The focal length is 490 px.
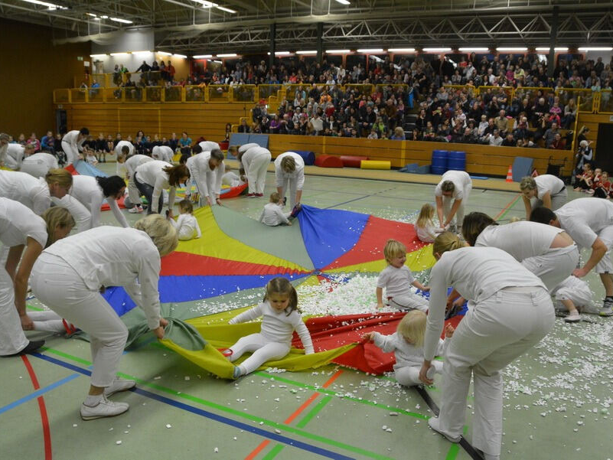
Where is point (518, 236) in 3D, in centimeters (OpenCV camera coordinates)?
(175, 5, 398)

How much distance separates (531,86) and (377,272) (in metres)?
15.1

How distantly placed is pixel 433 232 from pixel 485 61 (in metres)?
16.1

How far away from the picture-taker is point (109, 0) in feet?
75.3

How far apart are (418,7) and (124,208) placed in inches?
653

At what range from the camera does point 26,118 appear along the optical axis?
27271mm

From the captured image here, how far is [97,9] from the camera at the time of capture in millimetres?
23644

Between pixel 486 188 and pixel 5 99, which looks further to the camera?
pixel 5 99

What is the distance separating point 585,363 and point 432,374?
5.30ft

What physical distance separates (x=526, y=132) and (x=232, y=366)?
51.6 ft

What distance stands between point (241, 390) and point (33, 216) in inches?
83.4

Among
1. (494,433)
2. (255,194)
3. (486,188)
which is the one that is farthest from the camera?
(486,188)

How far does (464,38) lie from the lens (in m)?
23.2

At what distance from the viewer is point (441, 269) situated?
2.83 metres

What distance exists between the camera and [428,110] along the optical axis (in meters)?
18.4

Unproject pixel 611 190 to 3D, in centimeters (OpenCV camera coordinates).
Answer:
(847, -108, 1328)

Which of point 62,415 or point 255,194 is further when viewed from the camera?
point 255,194

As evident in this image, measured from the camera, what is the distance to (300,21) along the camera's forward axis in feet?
73.2

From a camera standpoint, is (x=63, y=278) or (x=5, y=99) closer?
(x=63, y=278)

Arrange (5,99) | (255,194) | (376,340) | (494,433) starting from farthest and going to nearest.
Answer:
(5,99) → (255,194) → (376,340) → (494,433)

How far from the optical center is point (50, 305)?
2.99 metres

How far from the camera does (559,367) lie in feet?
13.0

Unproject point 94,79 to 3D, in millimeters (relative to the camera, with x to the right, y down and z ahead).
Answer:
(-12107, -8618, 28068)
